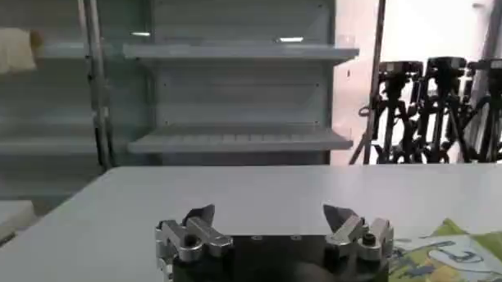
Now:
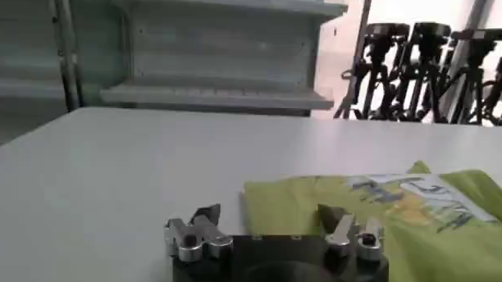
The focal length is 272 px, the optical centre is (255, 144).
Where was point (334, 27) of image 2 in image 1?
[347, 68]
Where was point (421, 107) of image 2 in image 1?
[445, 139]
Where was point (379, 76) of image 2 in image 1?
[397, 112]
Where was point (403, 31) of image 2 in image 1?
[417, 68]
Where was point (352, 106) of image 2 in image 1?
[372, 142]
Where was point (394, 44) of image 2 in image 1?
[410, 80]
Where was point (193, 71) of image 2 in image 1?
[213, 118]
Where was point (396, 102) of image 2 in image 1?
[418, 135]
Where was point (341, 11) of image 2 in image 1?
[353, 54]
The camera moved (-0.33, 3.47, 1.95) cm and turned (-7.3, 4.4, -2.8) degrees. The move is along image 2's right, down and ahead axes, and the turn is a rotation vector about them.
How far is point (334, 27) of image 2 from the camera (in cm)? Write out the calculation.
Match in image 1: (347, 68)
Lens distortion: small
With the camera's turn undone = (347, 68) rotated by (7.3, -4.4, 2.8) degrees = (332, 36)
Disparity in y = 36 - 27 = 9 px, too small to triangulate
Depth by eye: about 140.0 cm
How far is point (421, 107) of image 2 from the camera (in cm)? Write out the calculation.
Match in image 1: (445, 139)
Lens distortion: small
With the camera's turn undone = (445, 139) rotated by (7.3, -4.4, 2.8) degrees = (418, 114)
Disparity in y = 114 - 107 = 7 px, too small to triangulate
Depth by eye: about 148.6 cm
